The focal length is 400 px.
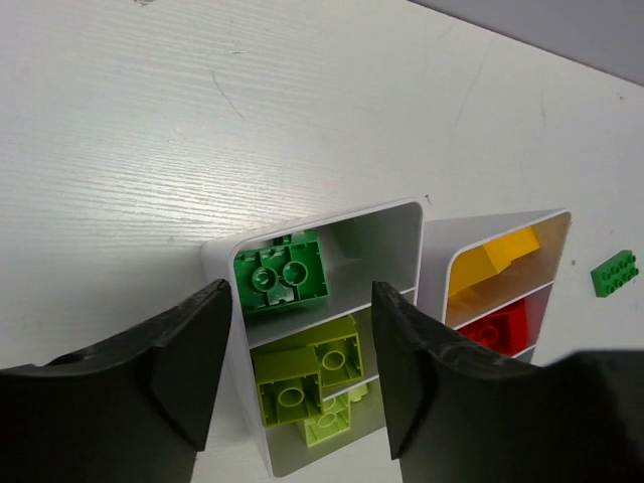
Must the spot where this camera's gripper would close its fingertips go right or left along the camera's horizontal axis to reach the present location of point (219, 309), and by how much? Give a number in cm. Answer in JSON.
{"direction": "left", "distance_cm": 2.6}

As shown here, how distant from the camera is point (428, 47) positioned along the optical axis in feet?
1.139

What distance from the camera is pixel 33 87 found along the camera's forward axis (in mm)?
238

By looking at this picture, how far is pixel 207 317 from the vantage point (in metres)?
0.118

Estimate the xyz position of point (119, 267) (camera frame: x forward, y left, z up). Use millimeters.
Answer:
(258, 128, -14)

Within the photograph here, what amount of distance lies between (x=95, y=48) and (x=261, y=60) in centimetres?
10.9

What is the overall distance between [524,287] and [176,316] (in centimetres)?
22.4

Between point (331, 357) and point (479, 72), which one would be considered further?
point (479, 72)

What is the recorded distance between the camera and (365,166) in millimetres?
327

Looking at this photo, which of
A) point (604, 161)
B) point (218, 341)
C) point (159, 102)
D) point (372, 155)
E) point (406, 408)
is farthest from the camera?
point (604, 161)

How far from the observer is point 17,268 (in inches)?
9.33

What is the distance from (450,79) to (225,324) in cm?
32.0

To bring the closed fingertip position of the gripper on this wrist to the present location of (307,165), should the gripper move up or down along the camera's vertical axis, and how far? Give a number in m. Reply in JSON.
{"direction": "up", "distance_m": 0.079}

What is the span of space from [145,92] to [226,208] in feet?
0.307

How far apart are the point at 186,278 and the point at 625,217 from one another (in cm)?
49.6

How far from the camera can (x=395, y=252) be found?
21.5 cm

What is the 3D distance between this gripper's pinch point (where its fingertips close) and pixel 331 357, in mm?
92

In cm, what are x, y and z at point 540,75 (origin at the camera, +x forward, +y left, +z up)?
(40.2, -23.3, 17.4)

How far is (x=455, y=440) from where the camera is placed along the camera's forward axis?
64 millimetres

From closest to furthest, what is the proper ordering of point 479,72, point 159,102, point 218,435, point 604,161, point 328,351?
point 328,351, point 159,102, point 218,435, point 479,72, point 604,161

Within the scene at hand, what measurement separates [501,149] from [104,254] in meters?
0.358

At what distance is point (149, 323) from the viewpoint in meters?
0.099

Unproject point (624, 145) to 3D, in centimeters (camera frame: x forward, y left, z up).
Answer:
(45.7, -36.3, 11.7)

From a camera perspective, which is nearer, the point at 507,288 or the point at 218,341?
the point at 218,341

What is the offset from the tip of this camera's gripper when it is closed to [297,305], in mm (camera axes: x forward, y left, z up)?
(57, 4, -15)

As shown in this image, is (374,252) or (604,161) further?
(604,161)

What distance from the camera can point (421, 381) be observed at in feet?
0.263
